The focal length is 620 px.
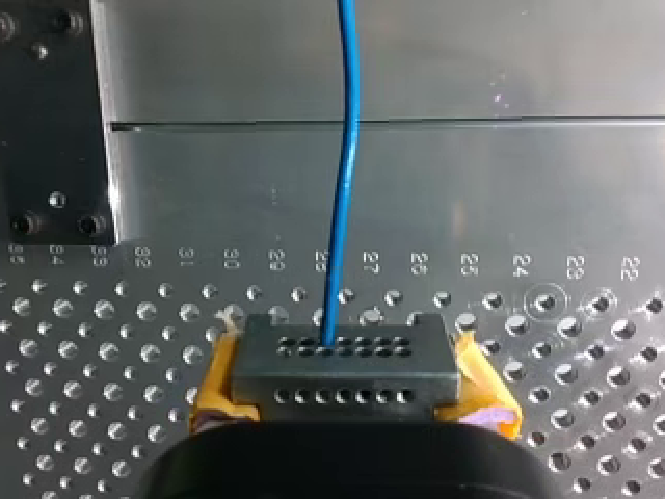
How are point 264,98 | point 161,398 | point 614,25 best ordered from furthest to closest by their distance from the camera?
point 161,398
point 264,98
point 614,25

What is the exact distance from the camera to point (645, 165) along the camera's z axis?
0.233 m

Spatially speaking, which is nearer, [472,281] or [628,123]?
[628,123]

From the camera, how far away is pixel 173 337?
281mm

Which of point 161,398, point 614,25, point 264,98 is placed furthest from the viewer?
point 161,398

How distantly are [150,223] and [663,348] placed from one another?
216mm

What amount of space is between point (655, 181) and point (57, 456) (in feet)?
0.957

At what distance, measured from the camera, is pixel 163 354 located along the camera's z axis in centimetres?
28.2

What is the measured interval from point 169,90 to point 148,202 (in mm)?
48

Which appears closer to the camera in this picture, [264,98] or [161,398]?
[264,98]

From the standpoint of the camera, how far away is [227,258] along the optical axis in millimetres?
267

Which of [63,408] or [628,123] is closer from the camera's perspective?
[628,123]

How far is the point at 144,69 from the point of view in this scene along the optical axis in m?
0.254

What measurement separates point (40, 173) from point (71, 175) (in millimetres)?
14

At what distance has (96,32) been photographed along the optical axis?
0.821 feet

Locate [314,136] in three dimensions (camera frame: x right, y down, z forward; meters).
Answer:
(-0.007, -0.045, 0.249)

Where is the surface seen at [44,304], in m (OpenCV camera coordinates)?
(-0.131, 0.025, 0.285)

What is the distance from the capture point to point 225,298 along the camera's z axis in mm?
271

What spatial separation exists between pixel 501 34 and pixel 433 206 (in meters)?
0.067

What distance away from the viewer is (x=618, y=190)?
236 millimetres

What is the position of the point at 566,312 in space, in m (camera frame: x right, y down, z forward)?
(0.093, 0.025, 0.250)

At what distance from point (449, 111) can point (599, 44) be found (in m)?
0.056

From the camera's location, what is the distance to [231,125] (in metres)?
0.254
